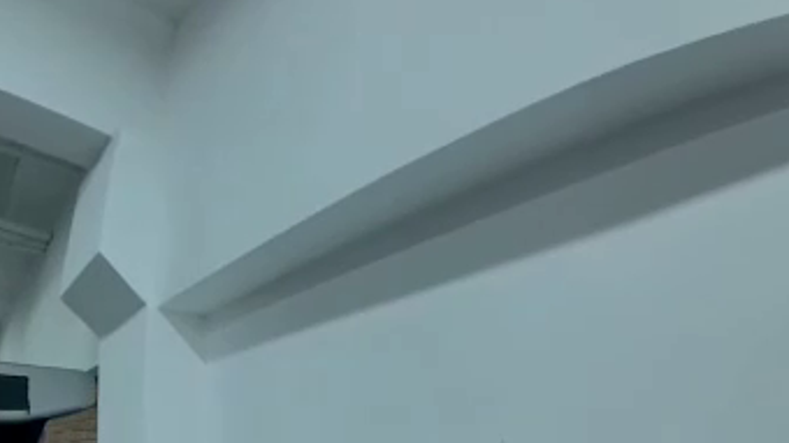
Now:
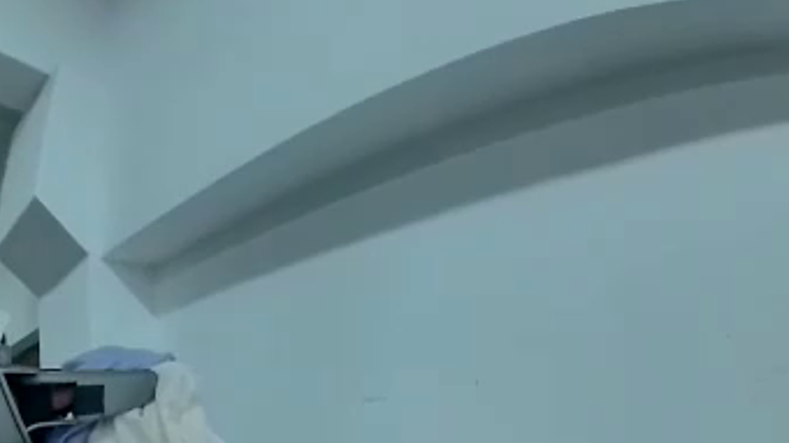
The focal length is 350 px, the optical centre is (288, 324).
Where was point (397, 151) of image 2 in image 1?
[430, 213]
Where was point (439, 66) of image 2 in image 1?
[462, 135]
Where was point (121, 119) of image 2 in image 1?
[178, 180]
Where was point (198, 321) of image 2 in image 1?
[245, 369]
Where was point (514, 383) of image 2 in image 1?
[541, 442]
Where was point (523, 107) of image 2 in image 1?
[550, 164]
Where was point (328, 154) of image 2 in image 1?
[363, 218]
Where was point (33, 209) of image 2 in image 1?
[97, 263]
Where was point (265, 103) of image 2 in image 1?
[304, 173]
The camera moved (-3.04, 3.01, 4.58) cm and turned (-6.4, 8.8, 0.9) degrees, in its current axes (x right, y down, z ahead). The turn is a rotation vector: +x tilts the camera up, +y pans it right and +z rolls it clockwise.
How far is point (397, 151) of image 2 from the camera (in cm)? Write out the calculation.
Match in image 1: (430, 213)
Lens distortion: too large to triangulate
Estimated depth: about 59.4 cm
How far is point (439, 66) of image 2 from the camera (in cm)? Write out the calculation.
Match in image 1: (462, 135)
Lens distortion: too large to triangulate
Estimated depth: about 40.2 cm
